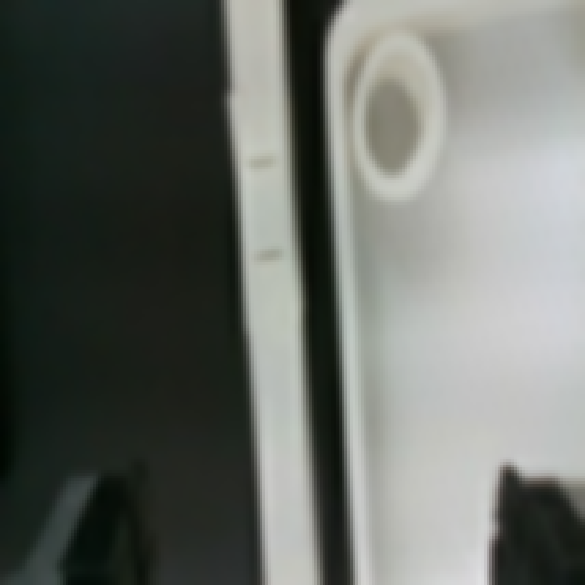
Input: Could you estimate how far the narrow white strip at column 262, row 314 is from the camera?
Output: 16.0 centimetres.
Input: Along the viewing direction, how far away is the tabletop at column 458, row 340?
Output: 18.1 centimetres.
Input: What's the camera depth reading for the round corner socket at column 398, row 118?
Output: 17.8 centimetres.
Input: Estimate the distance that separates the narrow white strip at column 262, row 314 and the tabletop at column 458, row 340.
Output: 8.7 centimetres.
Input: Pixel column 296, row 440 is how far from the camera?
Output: 16.2 centimetres.
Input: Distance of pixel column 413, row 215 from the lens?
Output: 18.0 centimetres.
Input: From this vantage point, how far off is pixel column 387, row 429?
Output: 18.6 centimetres.
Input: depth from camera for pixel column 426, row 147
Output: 16.5 centimetres.
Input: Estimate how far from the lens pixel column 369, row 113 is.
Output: 17.8 centimetres.
